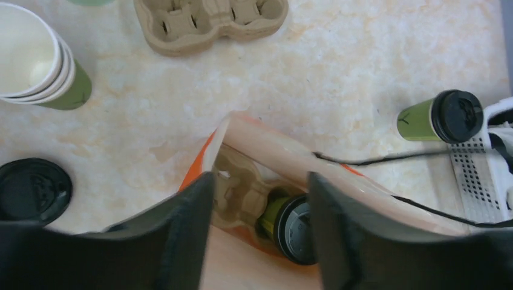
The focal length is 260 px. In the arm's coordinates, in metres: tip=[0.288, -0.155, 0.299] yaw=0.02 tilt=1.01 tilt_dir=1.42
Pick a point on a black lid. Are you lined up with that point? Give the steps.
Black lid: pixel (36, 187)
Spot straight below the gripper: (215, 177)
Gap right in the picture ≈ -0.236 m
Gap up in the picture ≈ -0.014 m
Picture right, in the arm's axes = (cos(yaw), sin(yaw)) = (cos(0.02), sin(0.02)) = (1.000, 0.020)
Picture up, in the arm's axes = (-sin(yaw), cos(yaw)) = (-0.020, 1.000)
Move = gap right * picture right + gap up * picture up = -0.236 * (1.000, 0.020) + (-0.014) * (-0.020, 1.000) = (-0.236, -0.019) m
Target = tip + move = (0.288, -0.155) + (-0.236, -0.019) = (0.052, -0.174) m
Length of the move = sqrt((-0.236)^2 + (-0.019)^2) = 0.237 m
Lined up (within 0.02 m)? 0.237 >= 0.02, so no
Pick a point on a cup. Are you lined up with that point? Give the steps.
Cup: pixel (444, 119)
Spot straight below the gripper: (215, 177)
Gap right in the picture ≈ 0.341 m
Gap up in the picture ≈ 0.091 m
Picture right, in the arm's axes = (cos(yaw), sin(yaw)) = (cos(0.02), sin(0.02)) = (1.000, 0.020)
Picture up, in the arm's axes = (-sin(yaw), cos(yaw)) = (-0.020, 1.000)
Move = gap right * picture right + gap up * picture up = 0.341 * (1.000, 0.020) + 0.091 * (-0.020, 1.000) = (0.339, 0.098) m
Target = tip + move = (0.288, -0.155) + (0.339, 0.098) = (0.627, -0.057) m
Length of the move = sqrt(0.339^2 + 0.098^2) = 0.353 m
Lined up (within 0.02 m)? 0.353 >= 0.02, so no
